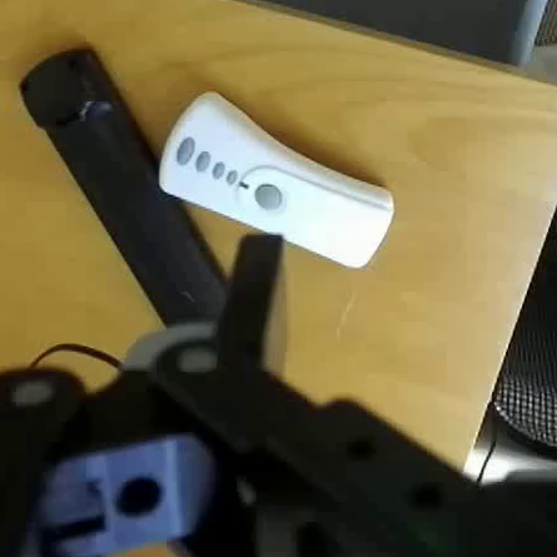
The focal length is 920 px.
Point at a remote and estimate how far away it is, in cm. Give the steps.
Position in the image: (227, 167)
Edges: (171, 132), (382, 238)
Apparent size = sqrt((382 - 171)^2 + (238 - 132)^2) = 236 px
Physical size: about 13.1 cm
Distance from the camera = focal length * physical size / apparent size = 920 * 13.1 / 236 = 51.1 cm
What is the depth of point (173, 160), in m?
0.509
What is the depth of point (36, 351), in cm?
59.5
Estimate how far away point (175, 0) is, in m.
0.508
